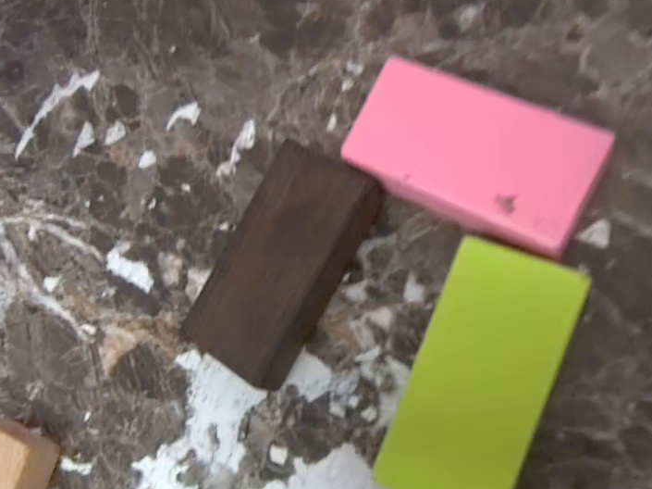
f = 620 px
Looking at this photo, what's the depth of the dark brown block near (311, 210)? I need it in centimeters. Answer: 17 centimeters
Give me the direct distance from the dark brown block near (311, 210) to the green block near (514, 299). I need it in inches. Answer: 2 inches
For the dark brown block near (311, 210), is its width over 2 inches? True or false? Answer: false
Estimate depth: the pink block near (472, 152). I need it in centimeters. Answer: 15 centimeters
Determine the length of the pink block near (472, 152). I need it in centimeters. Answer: 6 centimeters
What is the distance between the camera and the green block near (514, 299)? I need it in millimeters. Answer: 144 millimeters
